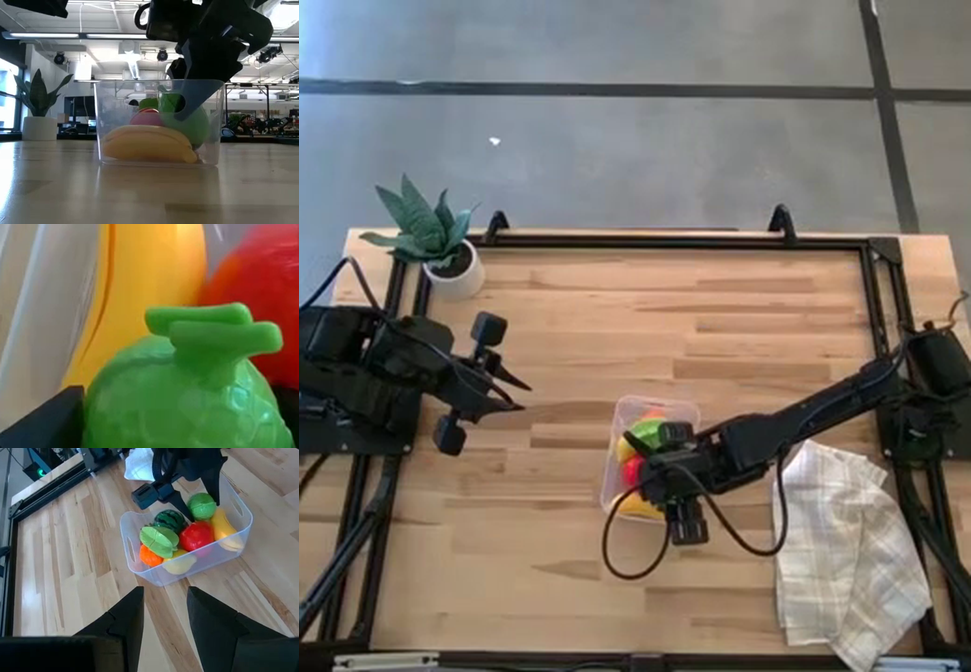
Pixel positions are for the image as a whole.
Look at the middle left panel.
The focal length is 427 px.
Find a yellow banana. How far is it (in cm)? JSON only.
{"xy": [142, 250], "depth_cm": 12.6}
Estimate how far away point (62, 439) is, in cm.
8.1
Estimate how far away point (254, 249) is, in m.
0.114
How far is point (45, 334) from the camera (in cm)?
15.6
